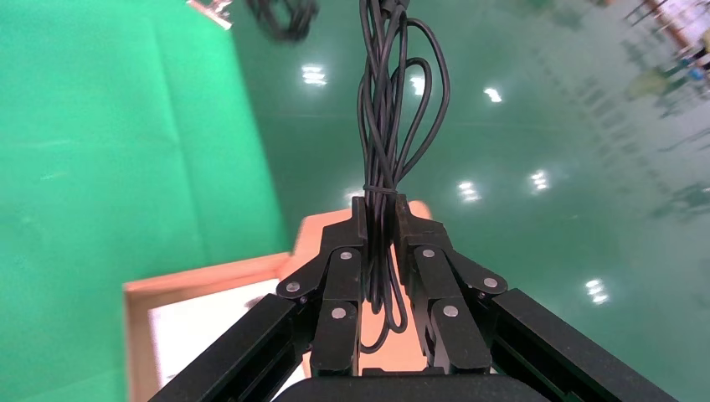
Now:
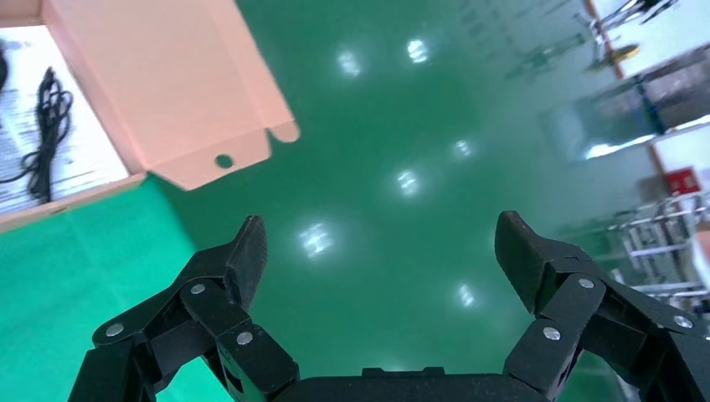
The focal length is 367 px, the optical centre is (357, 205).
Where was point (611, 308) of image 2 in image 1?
on the gripper
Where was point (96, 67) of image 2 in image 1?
hidden
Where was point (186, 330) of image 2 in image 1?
on the gripper
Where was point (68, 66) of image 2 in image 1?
hidden
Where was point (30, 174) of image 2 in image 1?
out of view
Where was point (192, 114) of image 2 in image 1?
hidden
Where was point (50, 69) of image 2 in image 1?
hidden
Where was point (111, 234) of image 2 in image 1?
out of view
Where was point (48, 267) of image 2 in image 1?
out of view
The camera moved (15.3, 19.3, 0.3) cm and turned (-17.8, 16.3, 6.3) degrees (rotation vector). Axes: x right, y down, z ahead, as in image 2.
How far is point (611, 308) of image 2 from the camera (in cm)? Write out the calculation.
In image 1: it moves with the camera, so can't triangulate
Depth ≈ 10.0 cm
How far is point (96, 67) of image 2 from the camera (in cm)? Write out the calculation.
In image 1: hidden, so can't triangulate
Depth ≈ 42.5 cm
